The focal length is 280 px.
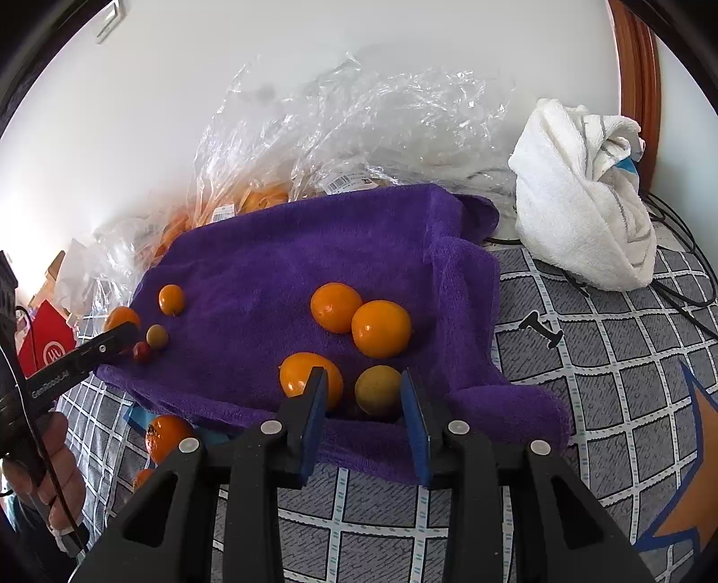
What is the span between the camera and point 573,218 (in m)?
0.136

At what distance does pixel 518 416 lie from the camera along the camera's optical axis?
0.286 ft

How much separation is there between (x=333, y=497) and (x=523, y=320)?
153 mm

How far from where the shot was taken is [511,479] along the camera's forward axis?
6.1 cm

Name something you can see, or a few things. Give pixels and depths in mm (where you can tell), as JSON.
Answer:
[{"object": "red fruit", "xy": [142, 351], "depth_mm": 202}, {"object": "red bag", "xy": [45, 345]}, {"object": "white cloth", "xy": [584, 202], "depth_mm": 126}, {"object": "purple towel", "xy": [287, 251], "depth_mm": 261}, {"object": "yellow-green fruit", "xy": [378, 389], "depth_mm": 129}, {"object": "green fruit", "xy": [157, 335], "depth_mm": 211}]

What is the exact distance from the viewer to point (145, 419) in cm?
17.5

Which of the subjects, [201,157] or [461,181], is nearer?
[461,181]

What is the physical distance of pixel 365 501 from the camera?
11.5cm

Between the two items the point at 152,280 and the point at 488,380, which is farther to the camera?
the point at 152,280

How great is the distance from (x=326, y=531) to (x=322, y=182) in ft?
0.983

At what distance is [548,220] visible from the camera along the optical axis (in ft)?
0.511

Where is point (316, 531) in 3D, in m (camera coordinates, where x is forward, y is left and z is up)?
(0.108, 0.025, -0.118)

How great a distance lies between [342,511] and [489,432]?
8.7 centimetres

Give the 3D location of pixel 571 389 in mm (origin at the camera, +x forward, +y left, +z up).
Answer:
(114, -112, -46)

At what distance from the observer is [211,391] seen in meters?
0.177

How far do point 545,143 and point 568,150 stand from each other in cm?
2.1

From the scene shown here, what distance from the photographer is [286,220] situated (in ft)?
0.870

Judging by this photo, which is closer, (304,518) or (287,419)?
(287,419)
